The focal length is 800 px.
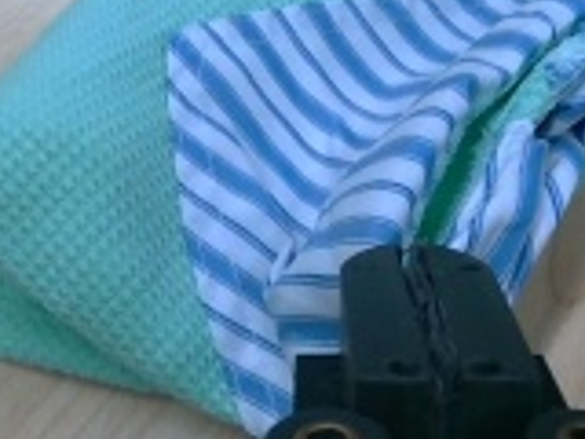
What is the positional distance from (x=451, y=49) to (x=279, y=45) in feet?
0.128

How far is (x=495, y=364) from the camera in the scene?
0.077 metres

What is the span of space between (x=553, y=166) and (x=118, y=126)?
78 millimetres

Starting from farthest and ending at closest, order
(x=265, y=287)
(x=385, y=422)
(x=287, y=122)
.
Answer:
1. (x=287, y=122)
2. (x=265, y=287)
3. (x=385, y=422)

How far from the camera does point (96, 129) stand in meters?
0.150

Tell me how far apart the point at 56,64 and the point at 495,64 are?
8.3cm

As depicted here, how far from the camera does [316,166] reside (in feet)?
0.530

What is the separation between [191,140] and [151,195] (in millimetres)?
15

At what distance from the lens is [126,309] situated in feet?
0.435

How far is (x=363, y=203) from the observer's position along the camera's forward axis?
11.6 centimetres

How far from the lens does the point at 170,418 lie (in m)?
0.149

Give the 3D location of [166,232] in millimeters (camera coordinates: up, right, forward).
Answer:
(-2, -22, 143)

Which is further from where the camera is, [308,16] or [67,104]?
[308,16]

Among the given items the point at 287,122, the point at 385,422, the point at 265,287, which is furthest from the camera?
the point at 287,122

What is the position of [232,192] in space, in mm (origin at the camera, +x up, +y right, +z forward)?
(5, -11, 148)

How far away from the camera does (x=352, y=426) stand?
7.3 cm

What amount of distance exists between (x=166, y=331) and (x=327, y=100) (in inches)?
2.48

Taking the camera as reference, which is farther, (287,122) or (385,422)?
(287,122)

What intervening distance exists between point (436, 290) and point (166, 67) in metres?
0.094

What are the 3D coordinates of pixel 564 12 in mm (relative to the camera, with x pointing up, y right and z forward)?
(36, 48, 139)

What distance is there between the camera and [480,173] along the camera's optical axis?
0.126m

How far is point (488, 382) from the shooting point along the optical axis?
0.074m
